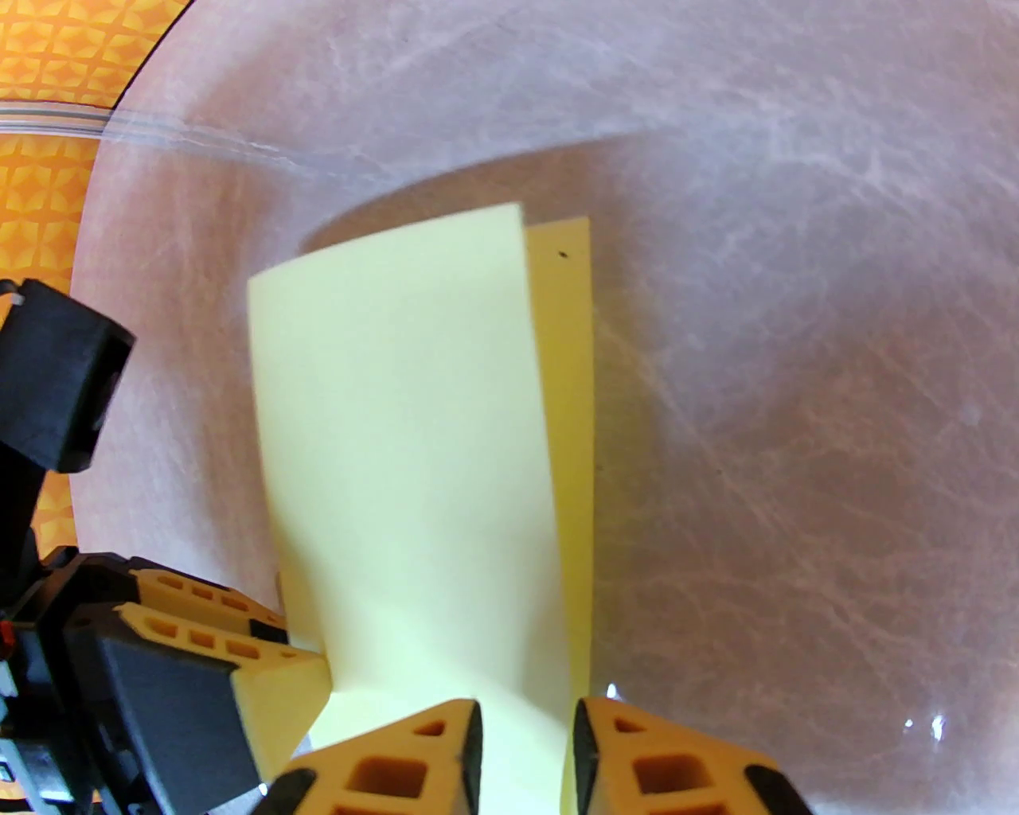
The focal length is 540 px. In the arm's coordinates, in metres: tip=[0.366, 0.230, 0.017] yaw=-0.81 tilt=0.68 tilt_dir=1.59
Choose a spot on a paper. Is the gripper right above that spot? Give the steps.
Paper: at (394, 355)
Where the gripper would land: (562, 675)
Gap right in the image ≈ -0.038 m
Gap up in the image ≈ 0.066 m
Image right, in the arm's axes = (cos(yaw), sin(yaw)) = (cos(-0.81), sin(-0.81)) = (0.689, -0.724)
Image up, in the arm's axes = (-sin(yaw), cos(yaw)) = (0.724, 0.689)
Move = gap right * image right + gap up * image up = -0.038 * (0.689, -0.724) + 0.066 * (0.724, 0.689) = (0.022, 0.073) m
Target = tip + move = (0.366, 0.230) + (0.022, 0.073) = (0.388, 0.303) m
Distance to move = sqrt(0.022^2 + 0.073^2) = 0.076 m
Lined up (within 0.02 m)? 0.076 >= 0.02, so no
